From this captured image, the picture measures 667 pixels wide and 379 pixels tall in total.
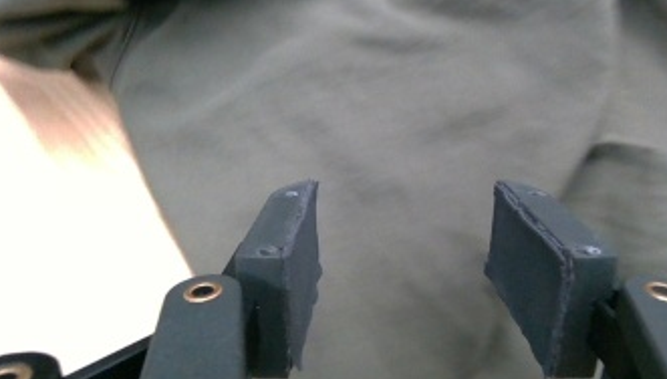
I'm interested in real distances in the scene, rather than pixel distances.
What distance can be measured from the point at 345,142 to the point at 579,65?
0.093m

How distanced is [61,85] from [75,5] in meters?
0.036

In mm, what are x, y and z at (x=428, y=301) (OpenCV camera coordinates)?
(25, 29, 112)

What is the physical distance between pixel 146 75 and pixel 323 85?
0.258 feet

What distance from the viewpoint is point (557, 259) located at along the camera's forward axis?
7.0cm

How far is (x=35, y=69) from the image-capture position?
0.688 feet

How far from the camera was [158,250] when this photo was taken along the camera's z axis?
152 millimetres

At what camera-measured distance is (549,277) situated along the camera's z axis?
0.072 m

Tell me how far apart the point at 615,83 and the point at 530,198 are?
0.337 feet

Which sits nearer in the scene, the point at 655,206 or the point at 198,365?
the point at 198,365

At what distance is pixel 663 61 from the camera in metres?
0.158

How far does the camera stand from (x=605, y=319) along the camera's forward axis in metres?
0.065

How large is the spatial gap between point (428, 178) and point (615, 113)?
7.6 cm

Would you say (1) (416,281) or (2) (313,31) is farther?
(2) (313,31)

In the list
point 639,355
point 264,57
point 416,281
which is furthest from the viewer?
point 264,57

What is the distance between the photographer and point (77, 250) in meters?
0.157

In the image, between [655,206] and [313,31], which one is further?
[313,31]

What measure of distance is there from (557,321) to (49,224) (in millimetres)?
167

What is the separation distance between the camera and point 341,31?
7.25 inches

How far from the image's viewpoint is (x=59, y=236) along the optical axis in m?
0.161

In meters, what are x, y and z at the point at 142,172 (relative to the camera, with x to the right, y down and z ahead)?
(-0.071, -0.006, 0.170)

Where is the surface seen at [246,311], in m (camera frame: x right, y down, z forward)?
(-0.013, 0.019, 0.070)

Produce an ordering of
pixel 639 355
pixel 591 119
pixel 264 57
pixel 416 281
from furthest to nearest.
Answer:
pixel 264 57 → pixel 591 119 → pixel 416 281 → pixel 639 355
